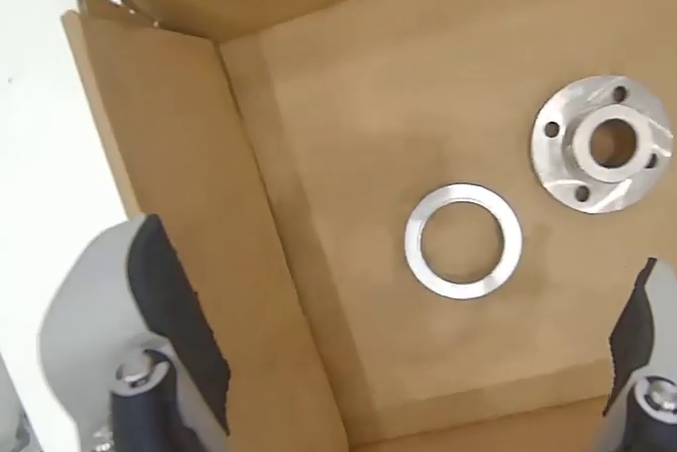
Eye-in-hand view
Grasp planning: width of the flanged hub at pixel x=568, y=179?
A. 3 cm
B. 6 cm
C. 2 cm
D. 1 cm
B.
